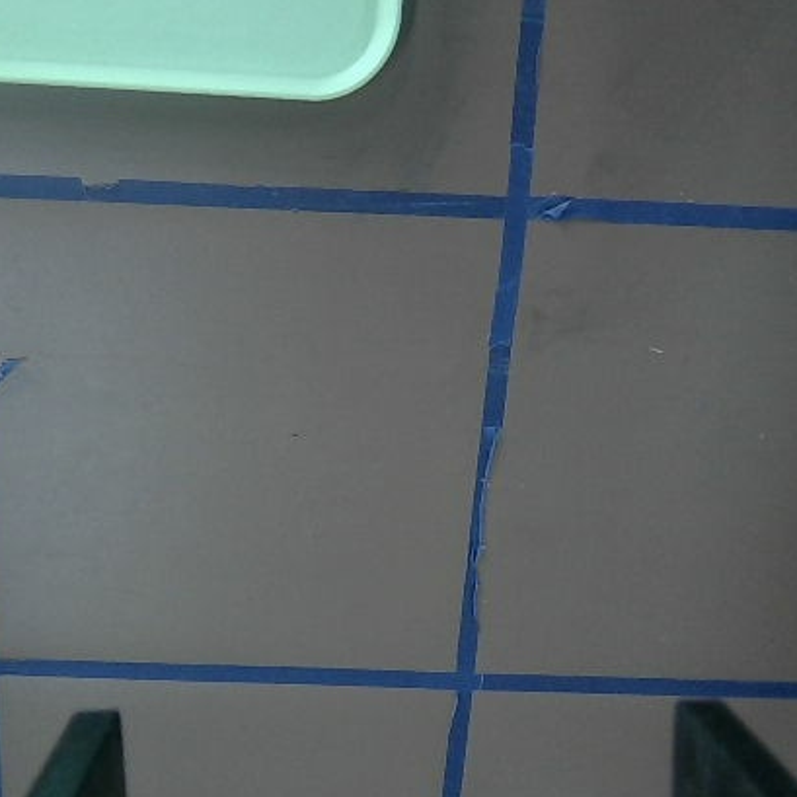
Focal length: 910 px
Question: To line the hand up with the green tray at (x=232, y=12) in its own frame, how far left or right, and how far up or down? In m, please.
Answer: Move the gripper 0.052 m to the left and 0.194 m up.

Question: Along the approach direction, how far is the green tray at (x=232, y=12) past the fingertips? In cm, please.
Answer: Close to 23.2 cm.

